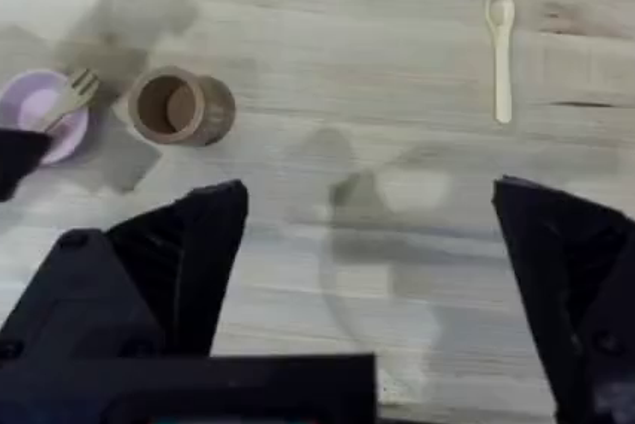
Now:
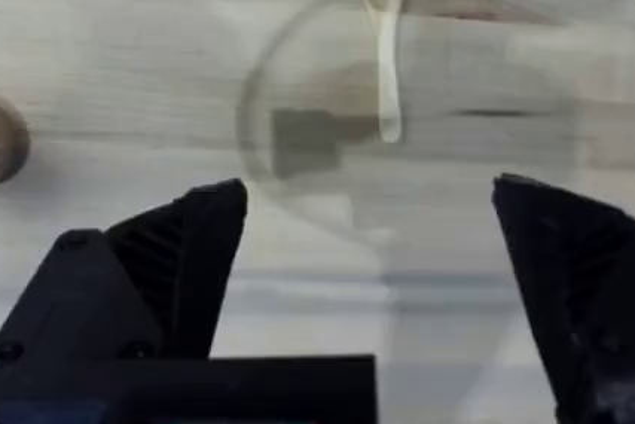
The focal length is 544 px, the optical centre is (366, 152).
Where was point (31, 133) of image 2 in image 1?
[238, 109]
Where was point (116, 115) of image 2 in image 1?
[300, 96]
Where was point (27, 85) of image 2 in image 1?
[240, 73]
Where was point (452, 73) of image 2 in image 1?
[551, 73]
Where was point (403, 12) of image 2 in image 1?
[515, 28]
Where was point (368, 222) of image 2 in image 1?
[485, 188]
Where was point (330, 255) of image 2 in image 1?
[454, 214]
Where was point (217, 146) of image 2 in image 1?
[372, 123]
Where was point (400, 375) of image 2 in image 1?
[510, 325]
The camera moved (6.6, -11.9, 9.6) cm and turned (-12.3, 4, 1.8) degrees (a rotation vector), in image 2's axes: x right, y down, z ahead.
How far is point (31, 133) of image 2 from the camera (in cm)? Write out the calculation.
Same point in image 1: (238, 109)
Lens distortion: small
Corrected for the turn = (238, 109) rotated by (12.3, -4, -1.8) degrees = (188, -10)
Disparity in x = 188 - 31 = 157 px
Pixels from centre = 188 - 366 = -178 px
Depth = (focal length * move right - pixels from centre * move ahead) / disparity = (544 * 6.6 - (-178) * 9.6) / 157 = (3590.4 - (-1708.8)) / 157 = 5299.2 / 157 = 33.8 cm
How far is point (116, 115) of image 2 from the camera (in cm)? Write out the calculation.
Same point in image 1: (300, 96)
Lens distortion: small
Corrected for the turn = (300, 96) rotated by (12.3, -4, -1.8) degrees = (253, -25)
Disparity in y = -25 - 115 = -140 px
Pixels from centre = -25 - 152 = -177 px
Depth = (focal length * move down - pixels from centre * move ahead) / disparity = (544 * (-11.9) - (-177) * 9.6) / (-140) = (-6473.6 - (-1699.2)) / (-140) = -4774.4 / (-140) = 34.1 cm
